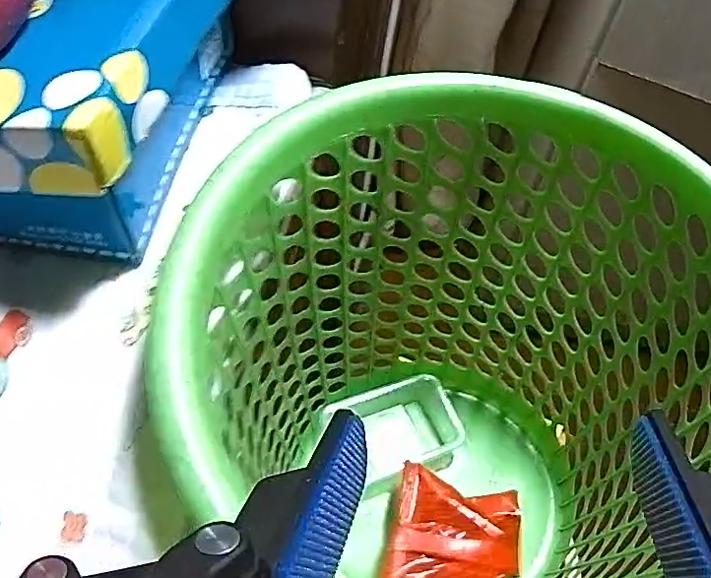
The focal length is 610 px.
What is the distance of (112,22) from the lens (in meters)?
0.222

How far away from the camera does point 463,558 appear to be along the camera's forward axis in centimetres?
34.8

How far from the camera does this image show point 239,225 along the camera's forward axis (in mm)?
227

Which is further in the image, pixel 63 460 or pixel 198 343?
pixel 63 460

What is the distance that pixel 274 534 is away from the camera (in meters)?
0.088

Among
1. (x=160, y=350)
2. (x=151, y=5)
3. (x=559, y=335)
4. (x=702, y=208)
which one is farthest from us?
(x=559, y=335)

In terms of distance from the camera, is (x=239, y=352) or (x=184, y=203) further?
(x=184, y=203)

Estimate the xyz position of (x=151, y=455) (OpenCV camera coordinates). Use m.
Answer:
(-0.077, 0.060, 0.208)

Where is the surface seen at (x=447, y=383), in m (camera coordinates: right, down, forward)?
(0.067, 0.070, 0.443)

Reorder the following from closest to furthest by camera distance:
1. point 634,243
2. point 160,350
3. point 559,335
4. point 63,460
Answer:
point 160,350 < point 63,460 < point 634,243 < point 559,335

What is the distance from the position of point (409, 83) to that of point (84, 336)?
0.591 ft

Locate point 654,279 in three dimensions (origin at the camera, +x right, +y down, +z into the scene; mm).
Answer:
(160, -5, 298)

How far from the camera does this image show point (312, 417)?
0.397 metres

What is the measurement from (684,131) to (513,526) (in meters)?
0.451

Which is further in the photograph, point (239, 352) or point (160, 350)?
point (239, 352)

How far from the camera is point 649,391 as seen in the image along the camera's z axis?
32.0 cm

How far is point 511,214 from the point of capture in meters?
0.325

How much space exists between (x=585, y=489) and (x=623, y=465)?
0.052 m

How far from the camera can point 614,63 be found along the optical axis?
1.703 feet

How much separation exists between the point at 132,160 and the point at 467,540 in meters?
0.288

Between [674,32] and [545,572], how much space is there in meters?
0.479

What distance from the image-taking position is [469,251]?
35.6 centimetres

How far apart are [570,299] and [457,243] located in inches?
3.02
